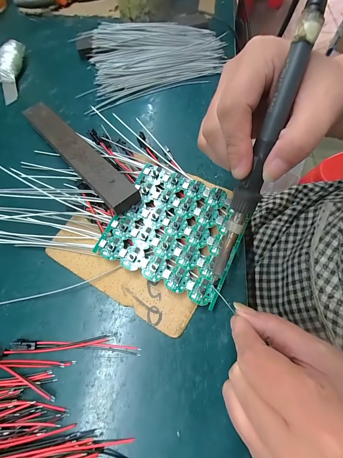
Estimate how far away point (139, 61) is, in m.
0.338
